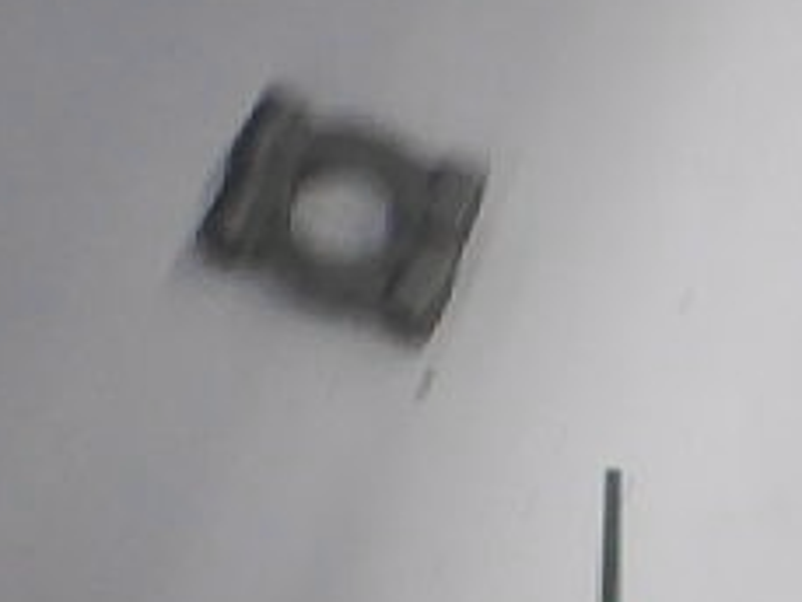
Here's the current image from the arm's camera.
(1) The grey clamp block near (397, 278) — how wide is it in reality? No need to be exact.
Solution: around 5 centimeters
